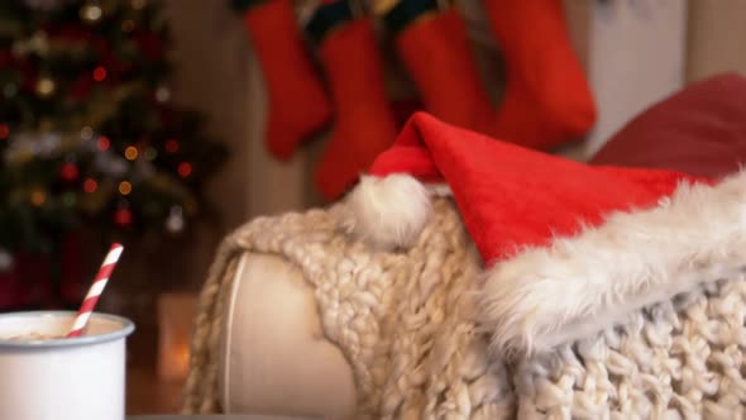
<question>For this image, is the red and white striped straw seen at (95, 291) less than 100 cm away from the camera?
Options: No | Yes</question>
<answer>Yes</answer>
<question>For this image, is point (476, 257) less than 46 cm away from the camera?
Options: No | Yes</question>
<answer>No</answer>
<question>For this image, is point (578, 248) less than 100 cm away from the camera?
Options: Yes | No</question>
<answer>Yes</answer>
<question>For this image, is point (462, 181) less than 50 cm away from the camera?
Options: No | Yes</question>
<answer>No</answer>
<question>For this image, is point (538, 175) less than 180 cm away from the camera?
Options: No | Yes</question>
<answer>Yes</answer>
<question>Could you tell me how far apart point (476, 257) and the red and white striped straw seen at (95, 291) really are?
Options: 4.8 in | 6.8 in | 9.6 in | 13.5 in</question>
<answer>9.6 in</answer>
